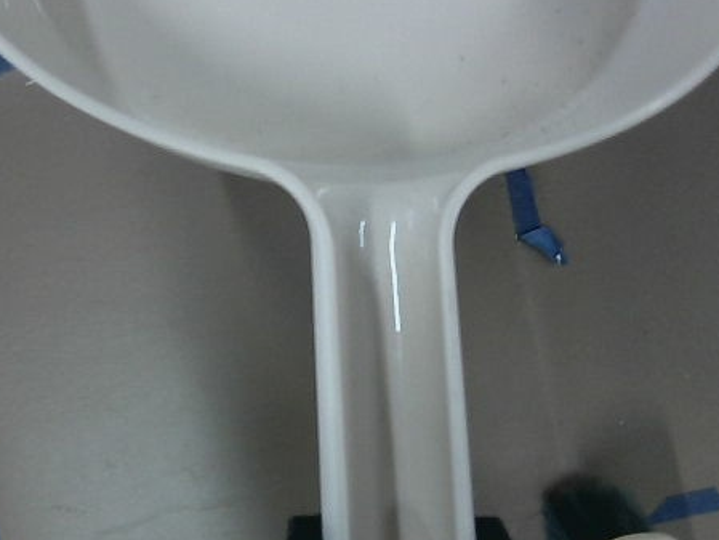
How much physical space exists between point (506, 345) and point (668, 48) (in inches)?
5.49

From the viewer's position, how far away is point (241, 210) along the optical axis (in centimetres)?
30.2

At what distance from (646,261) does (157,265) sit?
0.649ft

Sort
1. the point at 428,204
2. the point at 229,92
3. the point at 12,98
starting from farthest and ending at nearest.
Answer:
1. the point at 12,98
2. the point at 229,92
3. the point at 428,204

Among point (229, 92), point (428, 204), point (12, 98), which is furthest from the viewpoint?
point (12, 98)

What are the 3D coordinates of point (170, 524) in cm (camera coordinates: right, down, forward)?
(-7.9, 10.6, 30.3)

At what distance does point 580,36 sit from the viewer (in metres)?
0.226

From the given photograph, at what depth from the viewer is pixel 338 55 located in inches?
9.03

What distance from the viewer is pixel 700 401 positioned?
30.4cm

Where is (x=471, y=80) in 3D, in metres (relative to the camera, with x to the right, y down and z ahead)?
(0.034, -0.057, 0.229)

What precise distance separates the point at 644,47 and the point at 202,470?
0.734 feet

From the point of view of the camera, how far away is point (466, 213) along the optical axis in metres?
0.302

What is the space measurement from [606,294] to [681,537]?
105mm

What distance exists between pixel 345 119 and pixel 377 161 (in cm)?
1.6

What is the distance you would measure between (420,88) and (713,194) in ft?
0.476

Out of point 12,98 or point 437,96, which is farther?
point 12,98

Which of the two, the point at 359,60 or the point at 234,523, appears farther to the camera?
the point at 234,523

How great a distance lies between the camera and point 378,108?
0.229 m

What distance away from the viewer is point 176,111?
216 millimetres

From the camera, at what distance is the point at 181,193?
0.991 ft

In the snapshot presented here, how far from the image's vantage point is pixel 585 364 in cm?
30.3

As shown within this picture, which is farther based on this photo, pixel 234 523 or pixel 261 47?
pixel 234 523

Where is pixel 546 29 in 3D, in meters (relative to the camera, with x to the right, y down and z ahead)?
(0.056, -0.072, 0.229)
